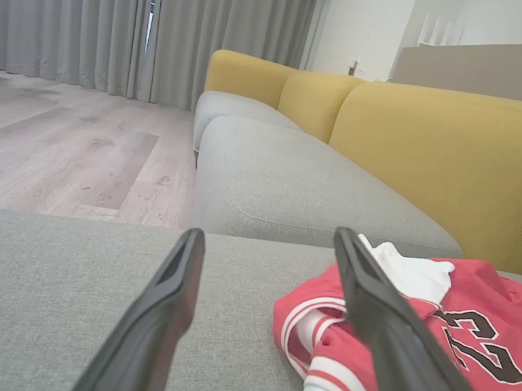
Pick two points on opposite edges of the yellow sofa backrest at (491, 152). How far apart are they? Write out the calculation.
Actual size ≈ 39.7 cm
Edges: (464, 251), (506, 99)
Size in pixels = √((506 − 464)² + (251 − 99)²) = 158 px
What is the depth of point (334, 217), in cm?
64.5
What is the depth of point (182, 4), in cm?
302.1
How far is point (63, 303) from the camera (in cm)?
23.9
